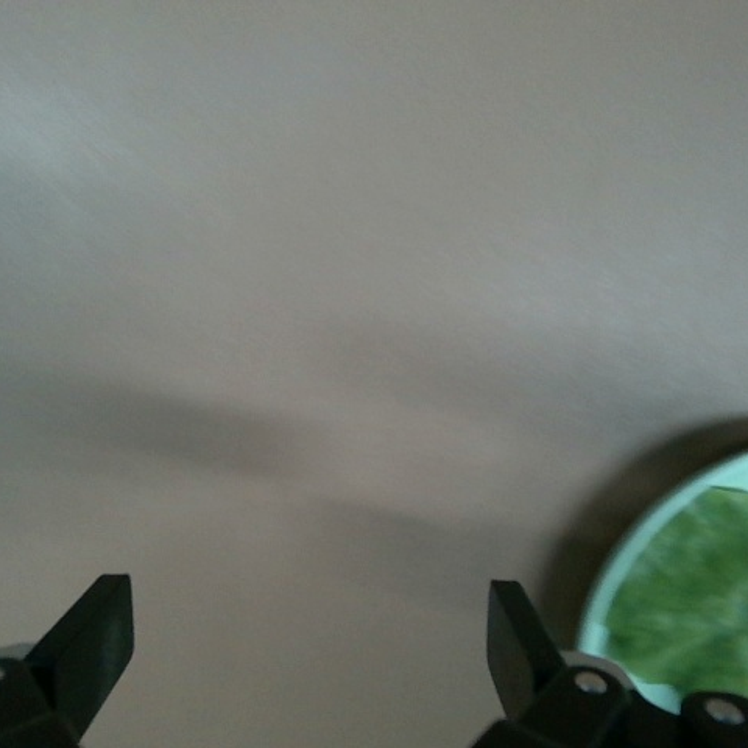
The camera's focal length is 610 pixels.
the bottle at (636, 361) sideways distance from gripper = Not found
hand lateral shift for the lettuce at (725, 600) = 17 cm to the right
